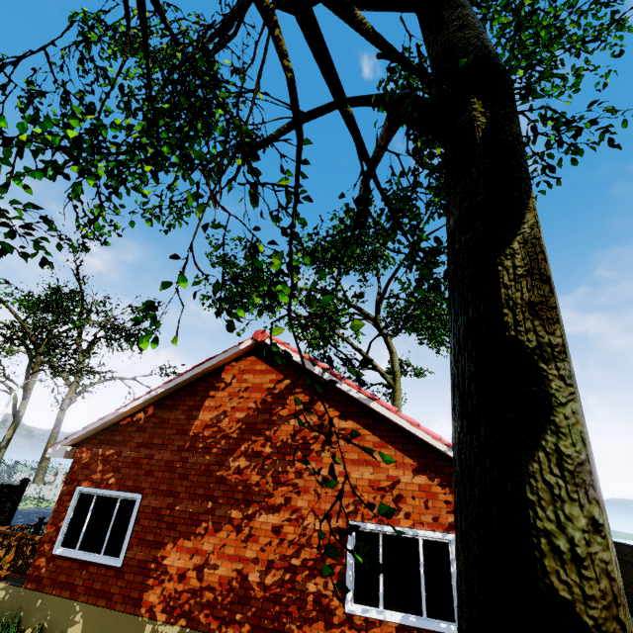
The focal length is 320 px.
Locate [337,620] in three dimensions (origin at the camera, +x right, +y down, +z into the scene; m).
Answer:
(0.38, 5.50, 5.72)

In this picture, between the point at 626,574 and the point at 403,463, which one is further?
the point at 626,574

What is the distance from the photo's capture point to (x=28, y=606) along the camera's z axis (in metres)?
7.09

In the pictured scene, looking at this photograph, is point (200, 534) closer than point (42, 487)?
Yes

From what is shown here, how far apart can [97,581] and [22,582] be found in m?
2.35

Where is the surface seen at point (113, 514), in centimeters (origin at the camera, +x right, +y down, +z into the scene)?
(-489, 477, 761)

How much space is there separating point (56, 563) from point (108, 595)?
1700mm

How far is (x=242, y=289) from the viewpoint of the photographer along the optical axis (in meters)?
3.02

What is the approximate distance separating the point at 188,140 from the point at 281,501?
7871 millimetres

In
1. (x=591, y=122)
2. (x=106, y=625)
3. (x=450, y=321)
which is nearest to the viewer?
(x=450, y=321)

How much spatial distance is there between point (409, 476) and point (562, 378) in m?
5.36

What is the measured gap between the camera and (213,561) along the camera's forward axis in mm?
6629

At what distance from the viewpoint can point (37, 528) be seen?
930cm

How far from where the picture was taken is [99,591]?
6.88 m

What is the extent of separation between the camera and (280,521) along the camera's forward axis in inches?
262

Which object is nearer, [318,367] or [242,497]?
[242,497]

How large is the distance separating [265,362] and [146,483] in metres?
4.05

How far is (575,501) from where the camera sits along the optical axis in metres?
1.71

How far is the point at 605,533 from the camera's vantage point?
5.44 ft

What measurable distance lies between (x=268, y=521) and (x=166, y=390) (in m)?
4.26

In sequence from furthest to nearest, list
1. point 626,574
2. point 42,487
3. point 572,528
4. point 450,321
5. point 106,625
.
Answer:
point 42,487
point 626,574
point 106,625
point 450,321
point 572,528

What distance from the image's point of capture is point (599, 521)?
5.49 feet

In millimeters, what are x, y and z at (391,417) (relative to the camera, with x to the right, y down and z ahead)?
(1605, 2180, 6805)
